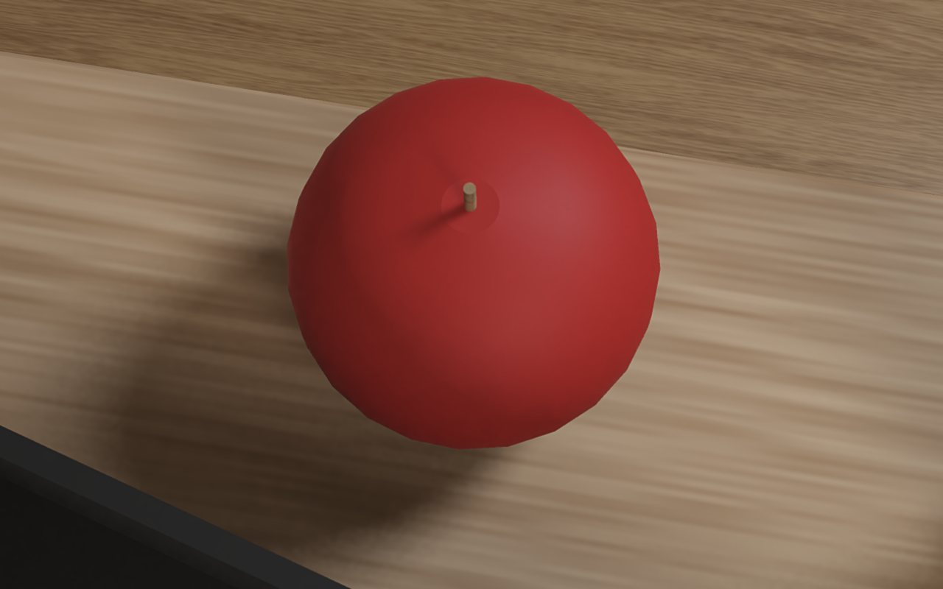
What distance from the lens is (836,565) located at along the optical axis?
15.94 inches

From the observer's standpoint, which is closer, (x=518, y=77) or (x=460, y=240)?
(x=460, y=240)

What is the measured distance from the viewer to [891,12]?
115.0 centimetres

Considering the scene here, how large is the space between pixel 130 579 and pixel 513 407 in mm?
109

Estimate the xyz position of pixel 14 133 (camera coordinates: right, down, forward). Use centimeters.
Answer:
(-11.9, -4.2, 44.1)

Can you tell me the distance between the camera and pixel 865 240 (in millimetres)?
428

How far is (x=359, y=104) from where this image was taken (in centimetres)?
113.7

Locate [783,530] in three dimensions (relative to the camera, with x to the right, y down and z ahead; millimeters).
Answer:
(75, 57, 407)

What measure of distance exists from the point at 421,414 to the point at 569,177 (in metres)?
0.060

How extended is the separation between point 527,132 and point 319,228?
49 millimetres

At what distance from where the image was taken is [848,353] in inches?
16.53

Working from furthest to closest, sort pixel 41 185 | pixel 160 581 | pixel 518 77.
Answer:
pixel 518 77
pixel 41 185
pixel 160 581

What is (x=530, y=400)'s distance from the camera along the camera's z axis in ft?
1.181

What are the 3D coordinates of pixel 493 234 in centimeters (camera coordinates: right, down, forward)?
(0.5, -1.2, 34.9)

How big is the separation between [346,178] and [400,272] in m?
0.026

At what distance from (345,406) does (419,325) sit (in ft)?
0.244

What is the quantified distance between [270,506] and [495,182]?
0.109 metres

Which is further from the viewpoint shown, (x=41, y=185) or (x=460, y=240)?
(x=41, y=185)

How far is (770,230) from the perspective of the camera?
0.429m

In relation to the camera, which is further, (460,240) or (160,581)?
(160,581)

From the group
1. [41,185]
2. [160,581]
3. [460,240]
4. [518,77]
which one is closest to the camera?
[460,240]

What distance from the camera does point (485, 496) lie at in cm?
41.1

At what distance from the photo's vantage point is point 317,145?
1.438ft
